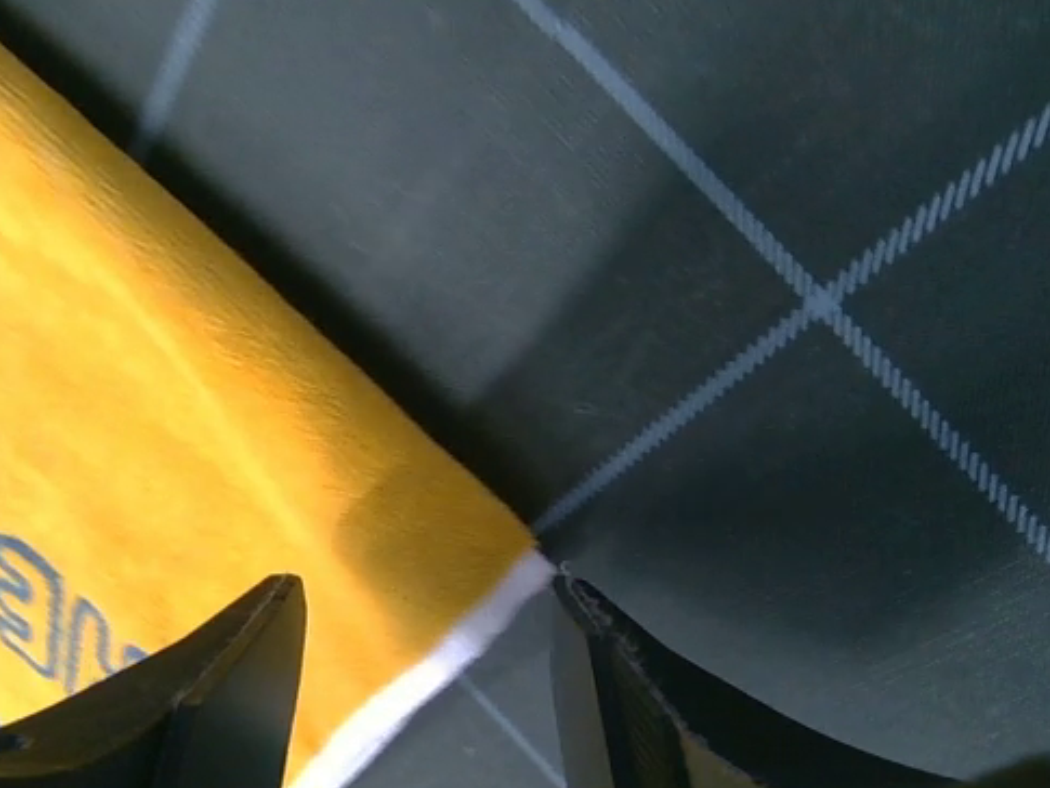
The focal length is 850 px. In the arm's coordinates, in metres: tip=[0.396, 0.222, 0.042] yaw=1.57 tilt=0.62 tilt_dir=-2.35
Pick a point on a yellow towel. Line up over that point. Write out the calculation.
Yellow towel: at (42, 427)
Where the gripper would land: (458, 555)
Error right in the image ≈ -0.115 m
Error up in the image ≈ 0.003 m
Image right, in the arm's axes = (cos(yaw), sin(yaw)) = (cos(1.57), sin(1.57)) = (0.001, 1.000)
Image up, in the arm's axes = (-sin(yaw), cos(yaw)) = (-1.000, 0.001)
Move = error right × image right + error up × image up = -0.115 × (0.001, 1.000) + 0.003 × (-1.000, 0.001) = (-0.003, -0.115) m
Target = tip + move = (0.396, 0.222) + (-0.003, -0.115) = (0.393, 0.107) m
Distance to move = √((-0.003)² + (-0.115)²) = 0.115 m
Lined up before moving (within 0.02 m)? 0.115 ≥ 0.02, so no
